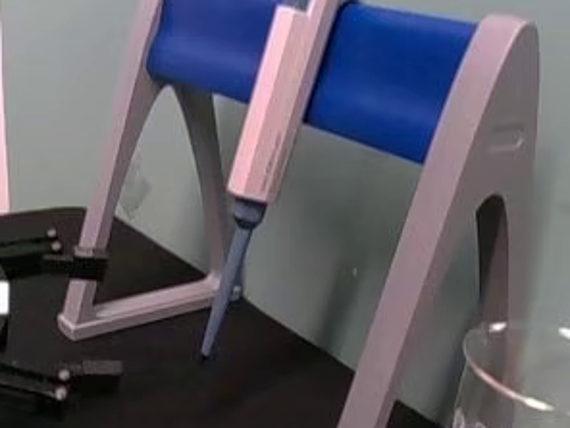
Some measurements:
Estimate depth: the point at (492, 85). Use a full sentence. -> In this image, the depth of the point at (492, 85) is roughly 13.5 inches.
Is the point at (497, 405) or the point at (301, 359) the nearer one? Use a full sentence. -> Looking at the point at (497, 405) and the point at (301, 359), what sits nearer the lens is the point at (497, 405).
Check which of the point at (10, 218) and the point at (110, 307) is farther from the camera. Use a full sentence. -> Between the point at (10, 218) and the point at (110, 307), the one lying at greater depth is the point at (10, 218).
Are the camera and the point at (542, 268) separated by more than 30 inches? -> no
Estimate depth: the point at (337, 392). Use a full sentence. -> The camera is separated from the point at (337, 392) by 21.6 inches.
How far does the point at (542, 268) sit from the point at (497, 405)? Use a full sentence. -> Between the point at (497, 405) and the point at (542, 268), the distance is 4.9 inches.
